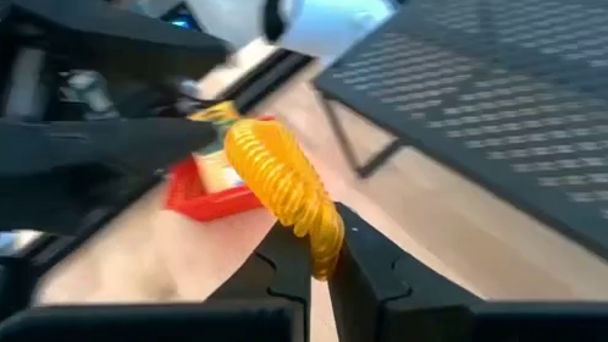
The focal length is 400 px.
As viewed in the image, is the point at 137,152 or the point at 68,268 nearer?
the point at 137,152

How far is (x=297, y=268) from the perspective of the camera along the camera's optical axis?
0.069 m

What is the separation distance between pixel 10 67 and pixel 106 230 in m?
0.517

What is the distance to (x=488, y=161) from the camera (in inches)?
9.81

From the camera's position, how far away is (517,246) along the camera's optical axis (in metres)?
0.365

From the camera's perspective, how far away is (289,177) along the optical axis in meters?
0.087

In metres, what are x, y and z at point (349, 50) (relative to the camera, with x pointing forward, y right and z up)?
(0.380, 0.044, 0.116)

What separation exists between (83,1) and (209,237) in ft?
1.340

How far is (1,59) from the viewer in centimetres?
14.1

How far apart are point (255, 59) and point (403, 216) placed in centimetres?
46.1

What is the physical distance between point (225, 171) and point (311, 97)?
186 mm

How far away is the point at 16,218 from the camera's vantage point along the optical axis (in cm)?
12.8

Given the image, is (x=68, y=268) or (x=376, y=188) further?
(x=68, y=268)

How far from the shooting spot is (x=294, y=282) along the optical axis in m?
0.064

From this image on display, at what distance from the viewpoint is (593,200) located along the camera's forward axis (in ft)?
0.695

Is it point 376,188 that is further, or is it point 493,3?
point 376,188

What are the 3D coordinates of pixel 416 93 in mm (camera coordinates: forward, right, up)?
(310, 87, 60)

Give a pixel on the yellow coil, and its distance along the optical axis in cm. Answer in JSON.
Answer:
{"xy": [283, 189], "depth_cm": 8.4}
